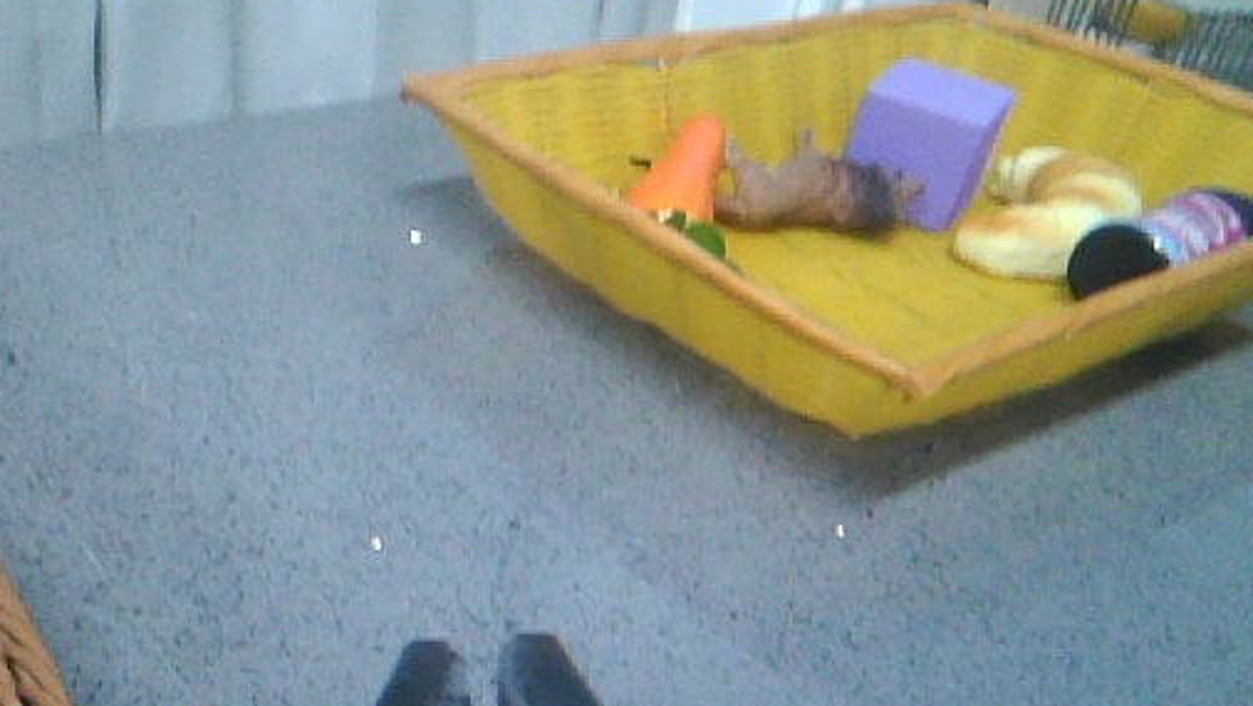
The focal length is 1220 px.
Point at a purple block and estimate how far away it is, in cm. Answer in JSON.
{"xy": [927, 125], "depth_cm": 59.0}
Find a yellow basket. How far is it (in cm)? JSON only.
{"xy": [806, 335], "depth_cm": 39.6}
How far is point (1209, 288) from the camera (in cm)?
48.7
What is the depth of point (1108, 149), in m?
0.64
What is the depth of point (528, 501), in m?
0.41
